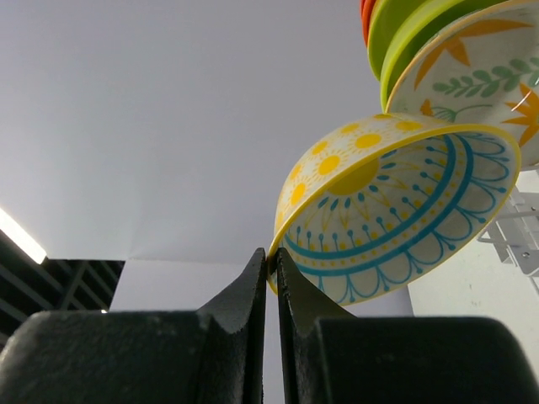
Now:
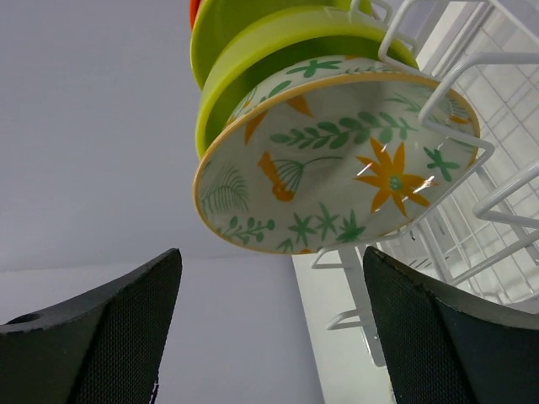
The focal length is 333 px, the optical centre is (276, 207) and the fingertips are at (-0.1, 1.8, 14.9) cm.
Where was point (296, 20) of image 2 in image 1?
out of view
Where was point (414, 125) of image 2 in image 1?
out of view
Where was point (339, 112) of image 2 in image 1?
[494, 60]
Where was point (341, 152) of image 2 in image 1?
[491, 100]
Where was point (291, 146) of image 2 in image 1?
[448, 94]
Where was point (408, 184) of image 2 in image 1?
out of view
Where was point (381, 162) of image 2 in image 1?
[530, 104]
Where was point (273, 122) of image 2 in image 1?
[437, 71]
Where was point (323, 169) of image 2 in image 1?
[474, 115]
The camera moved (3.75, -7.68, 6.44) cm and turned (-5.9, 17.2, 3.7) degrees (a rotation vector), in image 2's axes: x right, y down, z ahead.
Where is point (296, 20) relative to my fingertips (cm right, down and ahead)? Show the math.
Match in image 1: out of view, so can't triangulate
Depth by eye ≈ 13.7 cm
Right of the camera = (x - centre x) · depth / focal length = (296 - 276) · 13.7 / 333 = 0.8 cm
Down from the camera = (y - centre y) · depth / focal length = (20 - 207) · 13.7 / 333 = -7.7 cm
Offset = (right, down, depth) - fingertips = (0.8, -7.7, 13.7) - (-0.1, 1.8, 14.9) = (0.9, -9.5, -1.2) cm
Would the fingertips close on that exact spot? no
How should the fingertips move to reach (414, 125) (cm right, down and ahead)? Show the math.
Match in image 1: out of view, so can't triangulate
Depth by eye ≈ 16.1 cm
Right of the camera = (x - centre x) · depth / focal length = (414 - 276) · 16.1 / 333 = 6.7 cm
Down from the camera = (y - centre y) · depth / focal length = (125 - 207) · 16.1 / 333 = -4.0 cm
Offset = (right, down, depth) - fingertips = (6.7, -4.0, 16.1) - (-0.1, 1.8, 14.9) = (6.8, -5.8, 1.2) cm
Would the fingertips close on that exact spot? no
